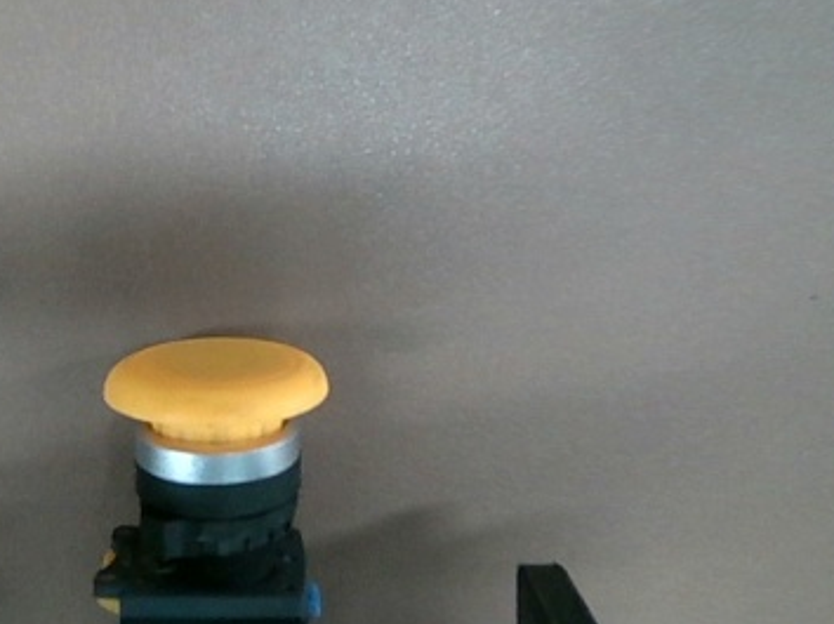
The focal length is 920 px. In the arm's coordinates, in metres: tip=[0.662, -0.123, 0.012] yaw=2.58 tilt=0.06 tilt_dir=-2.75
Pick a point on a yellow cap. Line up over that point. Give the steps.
Yellow cap: pixel (215, 382)
Spot straight below the gripper: (249, 584)
Offset right in the picture ≈ -0.005 m
Offset up in the picture ≈ 0.037 m
Picture right, in the arm's axes = (cos(yaw), sin(yaw)) = (cos(2.58), sin(2.58)) = (-0.846, 0.533)
Picture up, in the arm's axes = (-sin(yaw), cos(yaw)) = (-0.533, -0.846)
Move = offset right · picture right + offset up · picture up = -0.005 · (-0.846, 0.533) + 0.037 · (-0.533, -0.846) = (-0.015, -0.034) m
New position = tip + move = (0.662, -0.123) + (-0.015, -0.034) = (0.647, -0.157) m
Length of the move = √((-0.015)² + (-0.034)²) = 0.037 m
Lined up already (within 0.02 m)? 0.037 ≥ 0.02, so no
